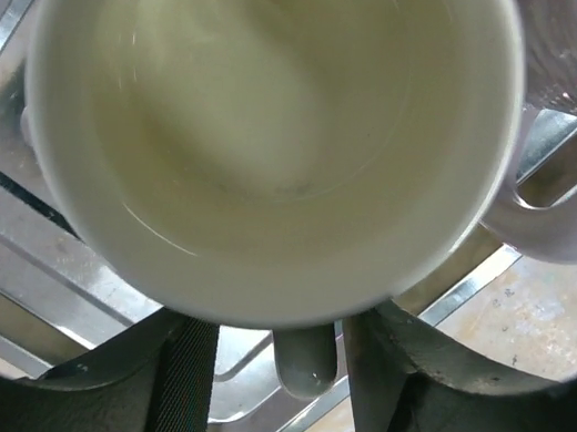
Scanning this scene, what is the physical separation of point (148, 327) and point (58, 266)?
121 millimetres

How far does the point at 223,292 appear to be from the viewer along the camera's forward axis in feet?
0.321

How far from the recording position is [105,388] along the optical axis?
0.058m

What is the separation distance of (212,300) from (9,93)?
126 millimetres

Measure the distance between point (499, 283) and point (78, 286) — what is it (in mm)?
179

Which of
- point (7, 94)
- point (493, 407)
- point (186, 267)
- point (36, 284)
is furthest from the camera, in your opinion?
point (36, 284)

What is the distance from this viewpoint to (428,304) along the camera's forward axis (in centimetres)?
19.7

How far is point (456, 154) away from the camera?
0.313ft

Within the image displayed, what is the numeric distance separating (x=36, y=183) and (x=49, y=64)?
4.31 inches

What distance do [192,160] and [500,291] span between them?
0.501 feet

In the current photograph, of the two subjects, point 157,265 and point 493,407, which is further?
point 157,265

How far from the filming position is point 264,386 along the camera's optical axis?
22.4cm

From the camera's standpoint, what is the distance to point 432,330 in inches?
3.76

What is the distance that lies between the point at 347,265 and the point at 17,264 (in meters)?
0.155

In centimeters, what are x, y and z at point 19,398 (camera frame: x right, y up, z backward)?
(-2.2, -1.5, -3.8)

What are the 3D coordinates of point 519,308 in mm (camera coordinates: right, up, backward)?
(101, -41, -211)

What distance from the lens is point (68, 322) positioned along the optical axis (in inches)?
8.15

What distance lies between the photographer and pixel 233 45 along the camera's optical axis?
119 millimetres

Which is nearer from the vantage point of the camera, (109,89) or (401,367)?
(401,367)

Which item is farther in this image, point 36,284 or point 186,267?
point 36,284

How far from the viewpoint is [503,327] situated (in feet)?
0.704

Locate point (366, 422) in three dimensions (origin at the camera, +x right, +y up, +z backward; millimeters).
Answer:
(17, -45, -105)

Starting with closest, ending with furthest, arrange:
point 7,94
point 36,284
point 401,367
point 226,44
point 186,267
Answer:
point 401,367
point 186,267
point 226,44
point 7,94
point 36,284
